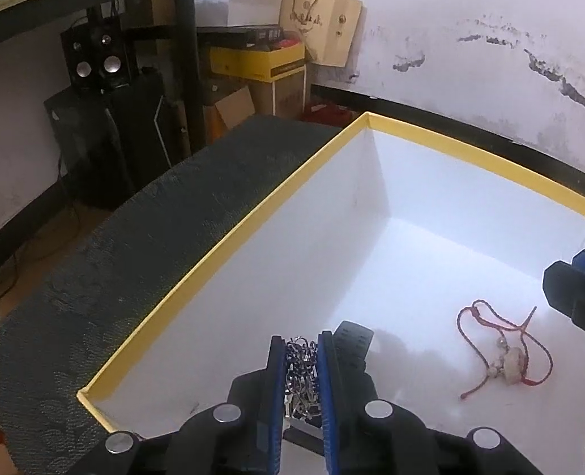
Depth comparison between point (13, 206) and point (511, 129): which is farther?

Point (511, 129)

How much is the distance from point (504, 299) to point (13, 206) (inches)? No need to be exact.

51in

Work out which of point (295, 433) and point (448, 462) is closer to the camera.

Point (448, 462)

Does point (154, 446) fall at a range of less than 6in from the camera? Yes or no?

Yes

Say the depth of point (504, 299). Answer in inches. No need to be exact.

11in

Give me the depth of point (512, 12). Answer in inches. No need to be exact.

38in

